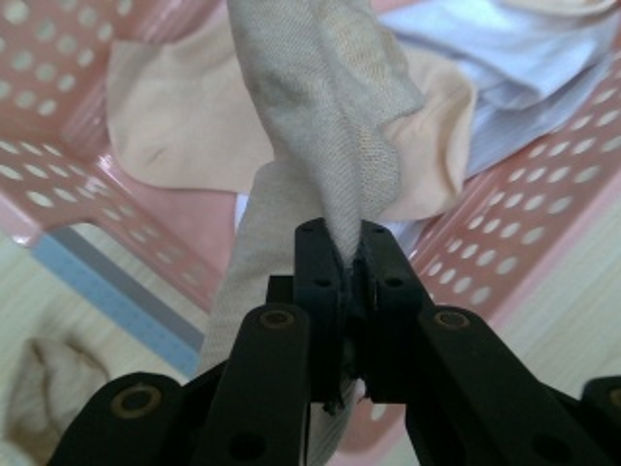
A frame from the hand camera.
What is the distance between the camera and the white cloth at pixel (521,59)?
18.6 cm, roughly.

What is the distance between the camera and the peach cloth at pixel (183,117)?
21.4 cm, roughly.

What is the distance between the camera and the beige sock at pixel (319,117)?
10.8 cm, roughly.

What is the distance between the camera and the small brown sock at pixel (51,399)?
21.2 cm, roughly.

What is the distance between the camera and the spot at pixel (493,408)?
5.4 cm, roughly.

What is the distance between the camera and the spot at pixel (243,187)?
21.9 cm, roughly.

